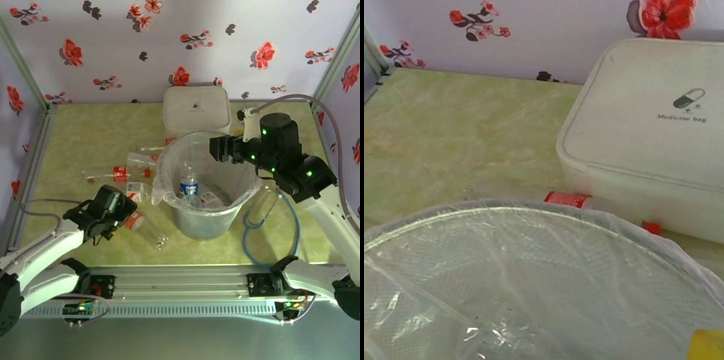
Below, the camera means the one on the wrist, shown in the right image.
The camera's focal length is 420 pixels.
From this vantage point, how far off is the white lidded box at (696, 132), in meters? Roughly 0.455 meters.
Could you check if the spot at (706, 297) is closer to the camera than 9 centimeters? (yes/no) No.
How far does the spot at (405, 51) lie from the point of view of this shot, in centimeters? Roughly 84.0 centimeters.
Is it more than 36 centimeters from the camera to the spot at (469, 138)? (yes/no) Yes.
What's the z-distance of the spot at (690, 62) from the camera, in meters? Roughly 0.521 meters.
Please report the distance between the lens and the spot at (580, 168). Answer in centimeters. Roughly 46.7 centimeters.
